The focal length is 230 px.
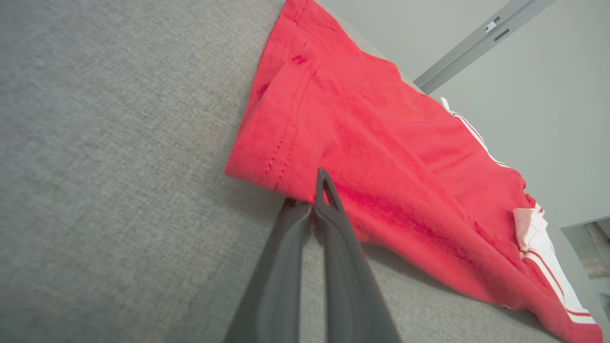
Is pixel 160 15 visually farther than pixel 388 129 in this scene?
No

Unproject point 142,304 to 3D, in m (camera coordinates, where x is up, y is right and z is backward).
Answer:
(-0.049, -0.056, -0.078)

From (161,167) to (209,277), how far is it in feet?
0.159

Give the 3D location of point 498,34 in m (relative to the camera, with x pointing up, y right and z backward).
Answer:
(0.298, 0.446, -0.511)

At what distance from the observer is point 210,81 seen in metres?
0.126

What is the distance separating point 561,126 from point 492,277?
794 mm

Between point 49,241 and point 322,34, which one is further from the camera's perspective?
point 322,34

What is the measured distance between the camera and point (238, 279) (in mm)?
98

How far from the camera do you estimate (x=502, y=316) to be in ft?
0.567

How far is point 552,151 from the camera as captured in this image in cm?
68.7

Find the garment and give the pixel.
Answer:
[405,156]

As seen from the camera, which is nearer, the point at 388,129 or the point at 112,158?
the point at 112,158

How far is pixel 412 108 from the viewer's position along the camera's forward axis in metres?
0.223

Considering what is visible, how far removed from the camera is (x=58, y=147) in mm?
79

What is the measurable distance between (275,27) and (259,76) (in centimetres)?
6.1

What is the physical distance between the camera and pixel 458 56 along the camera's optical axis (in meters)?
0.560

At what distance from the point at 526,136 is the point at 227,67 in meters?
0.895

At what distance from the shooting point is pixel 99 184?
82mm
